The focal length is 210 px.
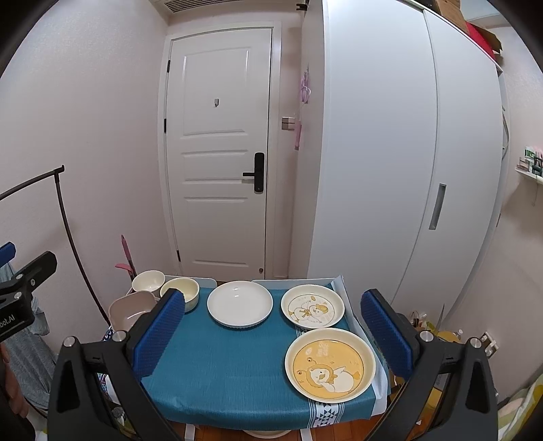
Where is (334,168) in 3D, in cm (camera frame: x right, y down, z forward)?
(17.6, -18.0, 56.1)

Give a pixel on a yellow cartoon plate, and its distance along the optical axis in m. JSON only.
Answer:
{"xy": [330, 365], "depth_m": 0.387}

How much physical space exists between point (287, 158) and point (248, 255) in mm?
804

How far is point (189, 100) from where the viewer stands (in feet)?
3.688

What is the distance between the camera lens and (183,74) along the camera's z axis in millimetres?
1024

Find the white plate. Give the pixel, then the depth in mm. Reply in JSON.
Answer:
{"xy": [240, 303], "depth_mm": 571}

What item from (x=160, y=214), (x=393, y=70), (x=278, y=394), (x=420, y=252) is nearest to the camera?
(x=278, y=394)

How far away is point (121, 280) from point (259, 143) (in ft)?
3.924

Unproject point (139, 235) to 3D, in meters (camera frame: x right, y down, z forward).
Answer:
(-0.864, 0.033, 1.156)

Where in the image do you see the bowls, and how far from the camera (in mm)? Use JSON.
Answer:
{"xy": [190, 290], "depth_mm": 565}

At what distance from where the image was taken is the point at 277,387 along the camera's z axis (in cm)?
34.6

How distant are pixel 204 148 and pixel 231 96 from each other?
0.399 meters

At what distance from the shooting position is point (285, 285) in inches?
24.97

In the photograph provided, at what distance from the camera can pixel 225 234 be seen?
1.570 m

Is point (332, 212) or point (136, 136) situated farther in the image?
point (136, 136)

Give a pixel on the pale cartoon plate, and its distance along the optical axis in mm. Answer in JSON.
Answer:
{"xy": [312, 306], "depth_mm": 574}

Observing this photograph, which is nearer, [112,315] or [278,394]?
[278,394]

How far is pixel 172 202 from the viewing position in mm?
1460

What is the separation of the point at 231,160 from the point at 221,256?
0.775 m

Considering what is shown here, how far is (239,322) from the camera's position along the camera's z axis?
20.00 inches

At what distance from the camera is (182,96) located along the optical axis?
3.620 ft
